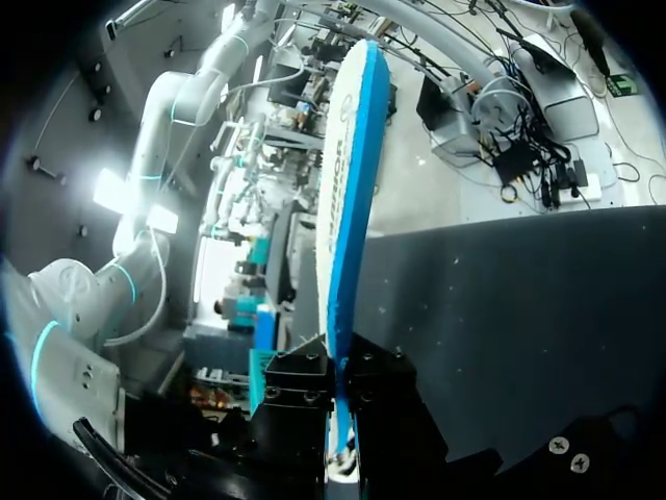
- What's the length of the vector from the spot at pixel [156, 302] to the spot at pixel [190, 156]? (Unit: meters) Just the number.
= 2.98
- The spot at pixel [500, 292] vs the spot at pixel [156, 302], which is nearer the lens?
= spot at pixel [500, 292]
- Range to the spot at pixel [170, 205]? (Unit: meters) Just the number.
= 3.18
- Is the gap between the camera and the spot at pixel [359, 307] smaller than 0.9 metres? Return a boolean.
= true
